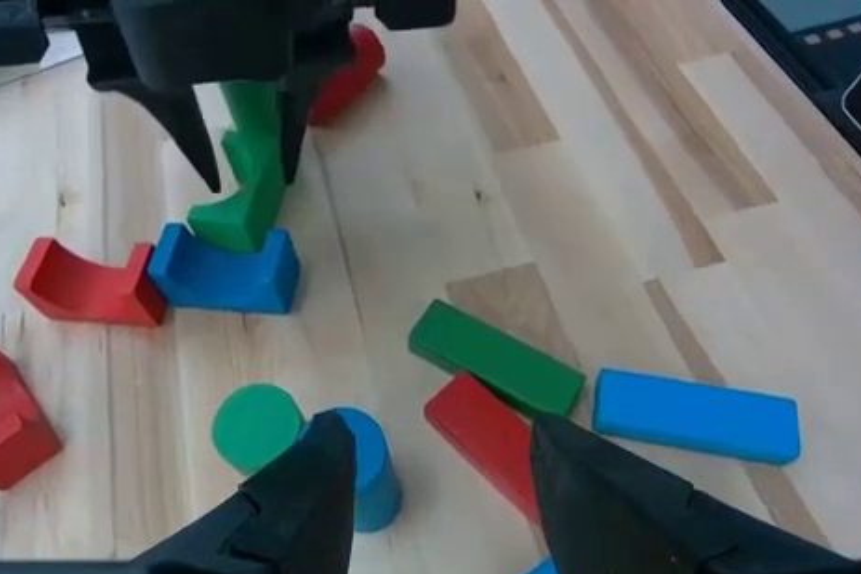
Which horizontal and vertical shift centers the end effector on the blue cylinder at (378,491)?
left 13 mm / down 59 mm
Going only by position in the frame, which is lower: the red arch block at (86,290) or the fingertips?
the fingertips
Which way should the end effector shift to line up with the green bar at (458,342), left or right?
right
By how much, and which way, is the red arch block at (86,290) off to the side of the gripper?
left 158 mm
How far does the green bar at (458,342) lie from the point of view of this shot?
roughly 261 mm
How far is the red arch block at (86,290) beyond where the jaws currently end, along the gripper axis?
roughly 187 mm
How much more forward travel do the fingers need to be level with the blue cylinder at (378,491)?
roughly 73 mm
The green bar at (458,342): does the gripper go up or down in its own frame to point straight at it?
down
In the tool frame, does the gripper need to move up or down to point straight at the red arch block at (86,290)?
down
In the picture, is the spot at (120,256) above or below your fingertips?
above
